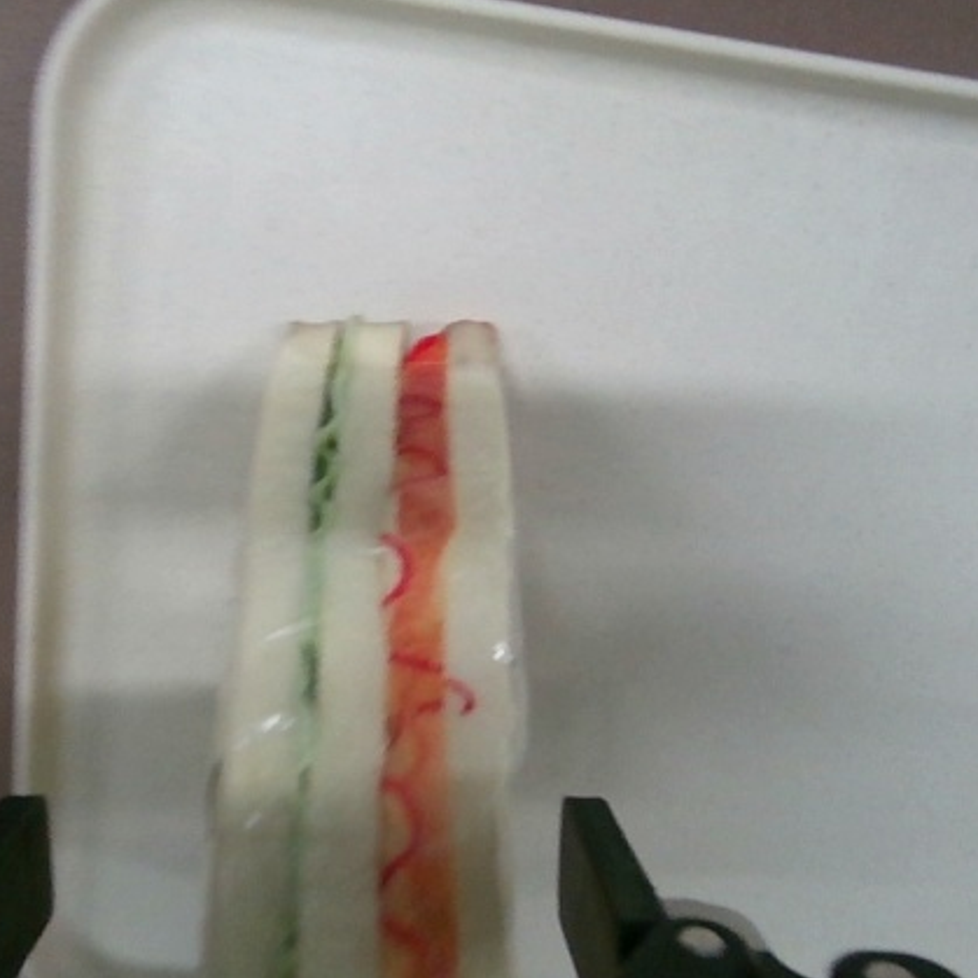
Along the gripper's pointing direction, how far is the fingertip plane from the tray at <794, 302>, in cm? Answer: 6.0
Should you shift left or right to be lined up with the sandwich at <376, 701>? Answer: right
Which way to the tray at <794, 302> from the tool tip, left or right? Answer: right
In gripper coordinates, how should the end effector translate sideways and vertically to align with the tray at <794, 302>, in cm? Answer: 10.8 to the right, 9.5 up
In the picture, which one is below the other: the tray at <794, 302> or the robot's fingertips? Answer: the robot's fingertips
